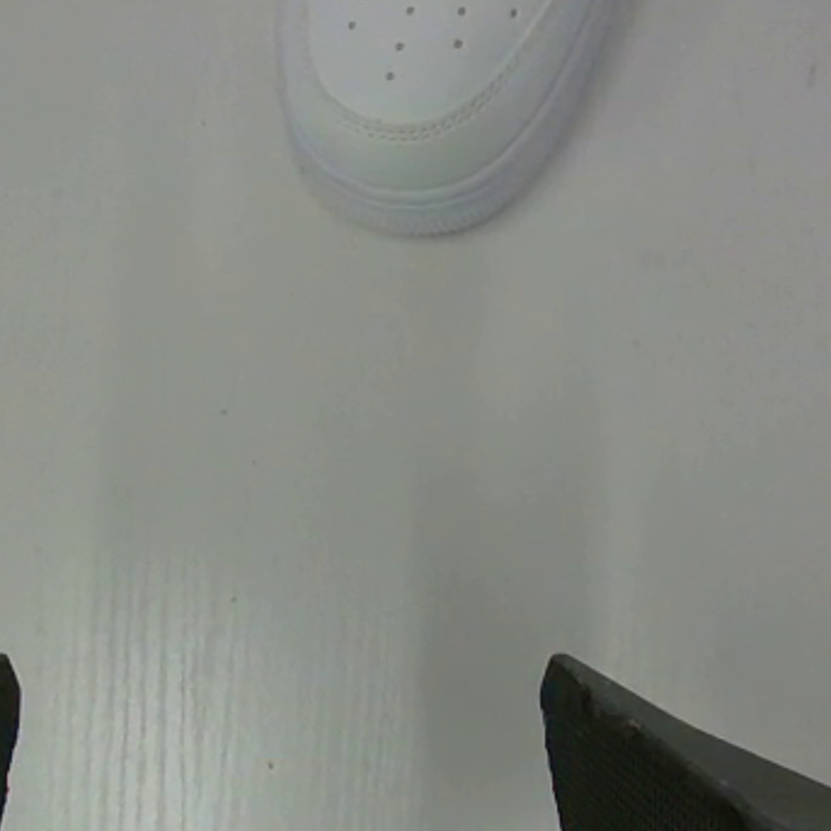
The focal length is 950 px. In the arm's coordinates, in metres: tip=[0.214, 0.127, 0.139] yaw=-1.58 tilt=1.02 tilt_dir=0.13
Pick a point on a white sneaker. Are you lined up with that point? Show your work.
White sneaker: at (432, 78)
Spot straight below the gripper: (376, 680)
Gap right in the picture ≈ 0.025 m
Gap up in the picture ≈ 0.150 m
Picture right, in the arm's axes = (cos(yaw), sin(yaw)) = (cos(-1.58), sin(-1.58)) = (-0.009, -1.000)
Picture up, in the arm's axes = (-sin(yaw), cos(yaw)) = (1.000, -0.009)
Move = gap right · picture right + gap up · picture up = 0.025 · (-0.009, -1.000) + 0.150 · (1.000, -0.009) = (0.150, -0.026) m
New position = tip + move = (0.214, 0.127) + (0.150, -0.026) = (0.364, 0.101) m
Length of the move = √(0.150² + (-0.026)²) = 0.152 m
Lined up (within 0.02 m)? 0.152 ≥ 0.02, so no
